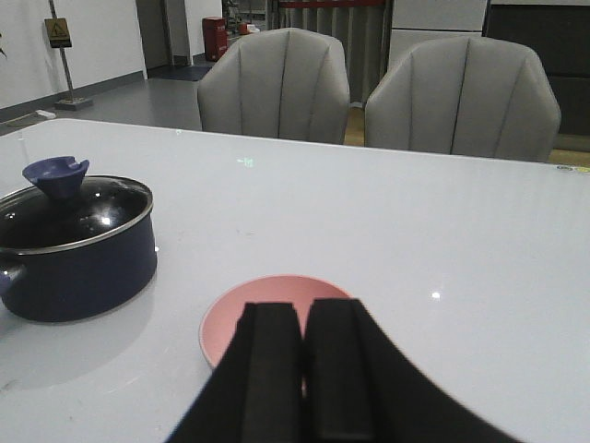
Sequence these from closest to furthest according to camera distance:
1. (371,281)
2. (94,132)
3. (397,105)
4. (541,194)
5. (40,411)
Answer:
1. (40,411)
2. (371,281)
3. (541,194)
4. (94,132)
5. (397,105)

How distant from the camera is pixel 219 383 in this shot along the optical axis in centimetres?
7.9

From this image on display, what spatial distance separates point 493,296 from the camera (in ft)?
1.603

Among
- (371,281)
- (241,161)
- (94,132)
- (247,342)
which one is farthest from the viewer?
(94,132)

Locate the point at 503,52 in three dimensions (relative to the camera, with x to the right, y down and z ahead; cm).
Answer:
(55.1, -41.4, 119.5)

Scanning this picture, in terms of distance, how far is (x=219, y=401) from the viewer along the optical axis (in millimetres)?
74

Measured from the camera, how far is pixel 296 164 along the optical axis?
83.6 centimetres

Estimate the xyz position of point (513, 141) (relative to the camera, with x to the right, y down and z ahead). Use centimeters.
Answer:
(56.4, -17.6, 116.6)

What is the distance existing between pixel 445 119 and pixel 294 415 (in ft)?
4.255

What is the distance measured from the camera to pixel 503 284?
1.663 feet

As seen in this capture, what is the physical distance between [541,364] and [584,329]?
7.6 cm

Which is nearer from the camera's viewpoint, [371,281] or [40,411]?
[40,411]

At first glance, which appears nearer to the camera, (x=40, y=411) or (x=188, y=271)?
(x=40, y=411)

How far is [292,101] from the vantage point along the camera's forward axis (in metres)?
1.416

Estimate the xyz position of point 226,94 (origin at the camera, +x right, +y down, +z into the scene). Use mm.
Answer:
(-205, -361, 1410)

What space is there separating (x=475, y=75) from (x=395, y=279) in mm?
909

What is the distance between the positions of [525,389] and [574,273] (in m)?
0.211

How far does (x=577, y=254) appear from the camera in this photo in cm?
56.0

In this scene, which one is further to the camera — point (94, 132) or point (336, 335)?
point (94, 132)

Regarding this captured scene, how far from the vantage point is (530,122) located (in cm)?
112.2

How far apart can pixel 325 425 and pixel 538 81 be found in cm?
125.0

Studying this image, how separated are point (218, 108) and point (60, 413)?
3.778ft

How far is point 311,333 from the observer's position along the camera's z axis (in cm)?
10.1
